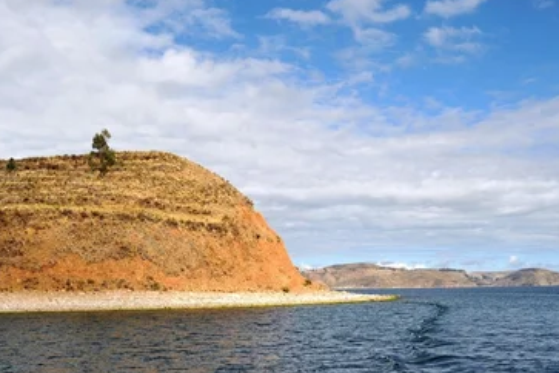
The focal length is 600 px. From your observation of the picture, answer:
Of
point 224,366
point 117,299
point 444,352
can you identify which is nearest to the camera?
point 224,366

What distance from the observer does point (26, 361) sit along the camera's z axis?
32.9 m

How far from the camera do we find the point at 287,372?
3168 cm

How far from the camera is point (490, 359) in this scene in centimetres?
3728

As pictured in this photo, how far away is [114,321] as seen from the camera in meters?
56.0

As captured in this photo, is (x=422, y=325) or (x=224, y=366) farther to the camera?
(x=422, y=325)

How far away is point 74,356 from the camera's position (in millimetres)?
34660

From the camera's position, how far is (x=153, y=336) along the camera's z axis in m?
44.4

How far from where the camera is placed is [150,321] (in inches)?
2241

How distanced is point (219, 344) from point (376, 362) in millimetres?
10927

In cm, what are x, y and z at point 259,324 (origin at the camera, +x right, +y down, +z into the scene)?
(-188, 1271, 5617)

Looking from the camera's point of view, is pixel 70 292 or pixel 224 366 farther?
pixel 70 292

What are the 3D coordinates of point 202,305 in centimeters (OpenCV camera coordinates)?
(-991, 1529, 7779)

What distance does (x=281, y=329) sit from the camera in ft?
173

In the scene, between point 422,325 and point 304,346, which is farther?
point 422,325

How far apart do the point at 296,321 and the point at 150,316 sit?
15.0m

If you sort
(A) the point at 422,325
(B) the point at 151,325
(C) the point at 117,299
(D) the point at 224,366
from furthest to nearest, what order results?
(C) the point at 117,299
(A) the point at 422,325
(B) the point at 151,325
(D) the point at 224,366

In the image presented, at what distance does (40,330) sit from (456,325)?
4047 cm

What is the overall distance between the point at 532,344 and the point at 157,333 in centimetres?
2791

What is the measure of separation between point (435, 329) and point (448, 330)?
1475 mm

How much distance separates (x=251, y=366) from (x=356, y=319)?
115ft

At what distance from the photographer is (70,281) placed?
262 ft

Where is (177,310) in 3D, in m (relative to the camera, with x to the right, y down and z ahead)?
(-11.99, 14.57, 71.33)
